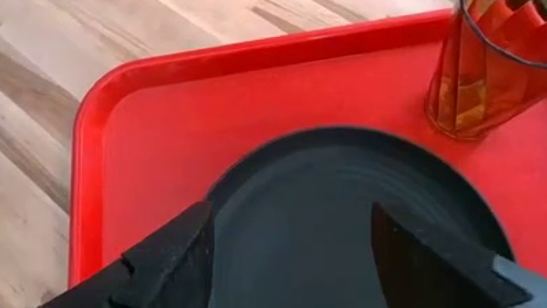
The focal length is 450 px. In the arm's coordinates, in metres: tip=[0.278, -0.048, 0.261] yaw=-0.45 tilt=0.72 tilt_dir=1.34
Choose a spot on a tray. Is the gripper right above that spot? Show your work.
Tray: at (182, 111)
Where the gripper would land: (330, 272)
Error right in the image: about -0.133 m
Error up in the image: about 0.150 m
Image right, in the arm's axes = (cos(yaw), sin(yaw)) = (cos(-0.45), sin(-0.45)) = (0.900, -0.435)
Image up, in the arm's axes = (-sin(yaw), cos(yaw)) = (0.435, 0.900)
Move = error right * image right + error up * image up = -0.133 * (0.900, -0.435) + 0.150 * (0.435, 0.900) = (-0.054, 0.193) m
Target = tip + move = (0.278, -0.048) + (-0.054, 0.193) = (0.224, 0.145) m
Distance to move = sqrt((-0.054)^2 + 0.193^2) = 0.200 m
Lined up (within 0.02 m)? 0.200 >= 0.02, so no
